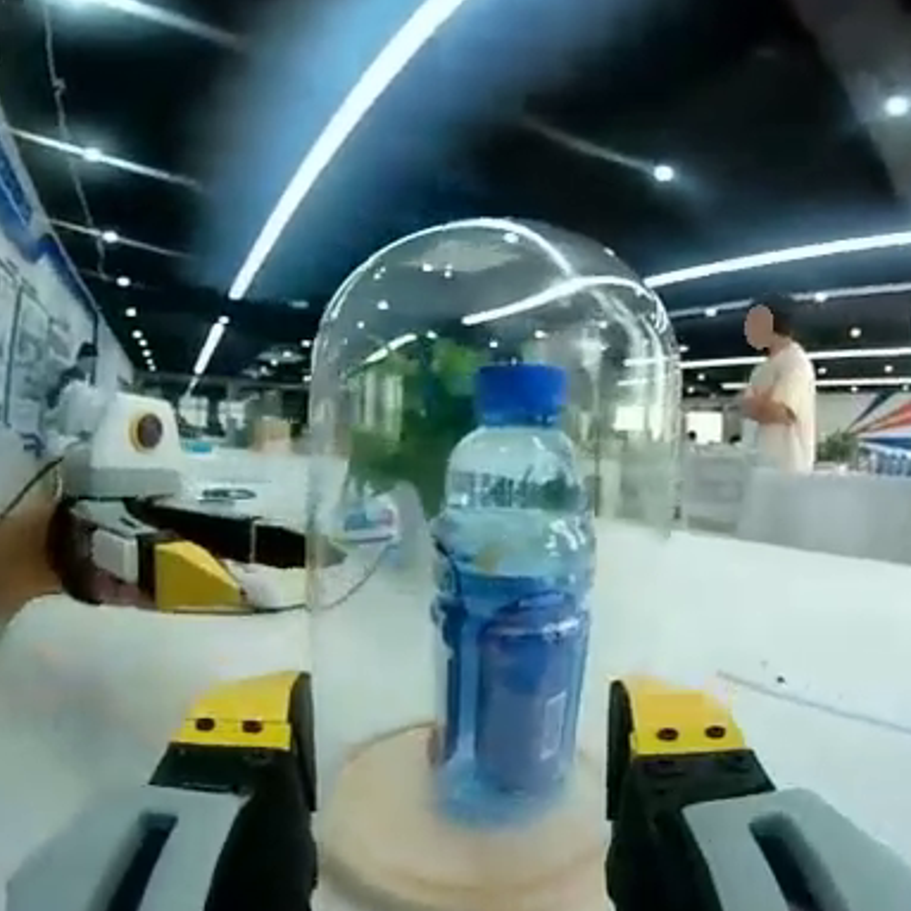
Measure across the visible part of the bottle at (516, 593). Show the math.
Real size: about 6.2 cm
Edge pixels: (436, 593), (591, 593)
Size in pixels = 591 - 436 = 155 px
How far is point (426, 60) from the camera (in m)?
2.118
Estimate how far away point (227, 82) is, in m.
2.099
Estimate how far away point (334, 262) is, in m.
4.457
